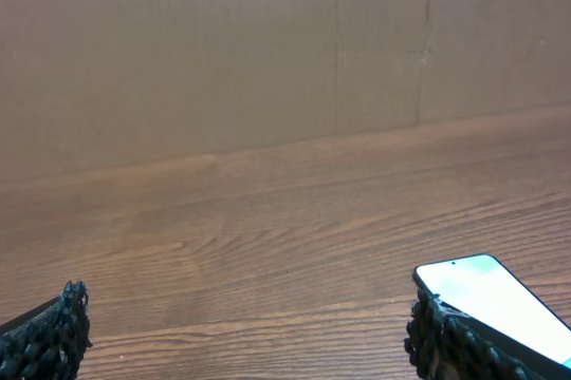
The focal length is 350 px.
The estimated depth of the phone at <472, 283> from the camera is 289 mm.
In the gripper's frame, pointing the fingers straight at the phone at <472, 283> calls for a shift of 186 mm to the right and 126 mm down.
